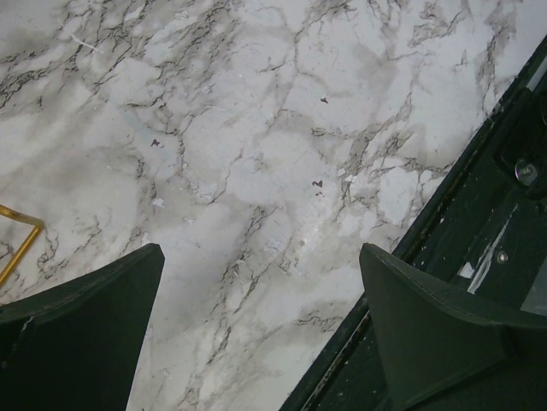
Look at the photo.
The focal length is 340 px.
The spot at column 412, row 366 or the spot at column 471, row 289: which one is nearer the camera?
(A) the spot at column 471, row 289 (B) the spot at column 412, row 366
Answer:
(B) the spot at column 412, row 366
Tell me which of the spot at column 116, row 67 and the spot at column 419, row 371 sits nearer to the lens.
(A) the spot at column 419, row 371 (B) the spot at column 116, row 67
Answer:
(A) the spot at column 419, row 371
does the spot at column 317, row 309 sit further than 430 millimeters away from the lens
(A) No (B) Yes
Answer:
(A) No
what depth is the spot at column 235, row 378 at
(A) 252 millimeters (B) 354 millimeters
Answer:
(A) 252 millimeters
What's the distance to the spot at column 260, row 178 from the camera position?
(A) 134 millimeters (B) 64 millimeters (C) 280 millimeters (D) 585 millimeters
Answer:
(C) 280 millimeters
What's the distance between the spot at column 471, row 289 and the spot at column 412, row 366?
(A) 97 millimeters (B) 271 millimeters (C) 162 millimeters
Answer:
(B) 271 millimeters
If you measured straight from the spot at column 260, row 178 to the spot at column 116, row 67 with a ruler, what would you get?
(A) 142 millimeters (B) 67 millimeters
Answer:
(A) 142 millimeters
